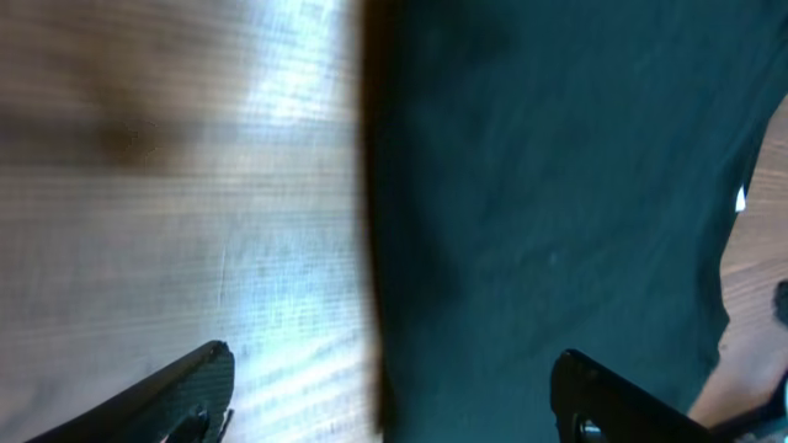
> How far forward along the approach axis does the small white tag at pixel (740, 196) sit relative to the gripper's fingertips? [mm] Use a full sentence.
The forward offset of the small white tag at pixel (740, 196) from the gripper's fingertips along the approach axis is 170 mm.
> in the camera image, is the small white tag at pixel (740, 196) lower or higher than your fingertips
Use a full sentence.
The small white tag at pixel (740, 196) is higher in the camera image.
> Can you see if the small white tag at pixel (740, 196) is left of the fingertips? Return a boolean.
false
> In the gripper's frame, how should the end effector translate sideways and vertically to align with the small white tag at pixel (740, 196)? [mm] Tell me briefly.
The gripper should go 226 mm right and 27 mm down.
